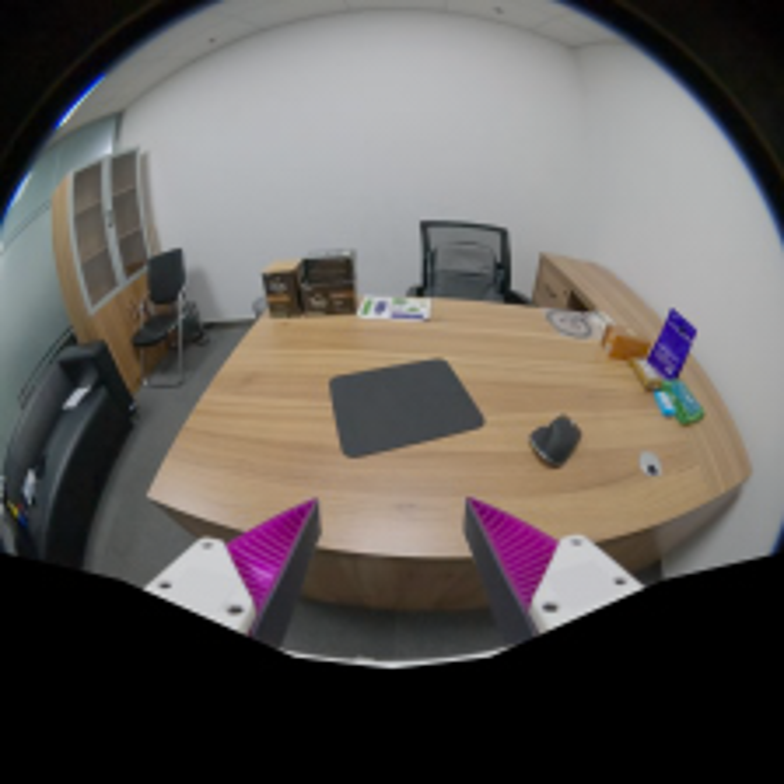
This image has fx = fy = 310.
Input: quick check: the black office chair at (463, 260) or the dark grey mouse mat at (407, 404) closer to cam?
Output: The dark grey mouse mat
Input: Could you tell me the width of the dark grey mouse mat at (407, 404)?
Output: 25 cm
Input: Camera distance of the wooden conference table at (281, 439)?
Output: 51 cm
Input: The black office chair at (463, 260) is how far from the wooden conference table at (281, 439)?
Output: 105 cm
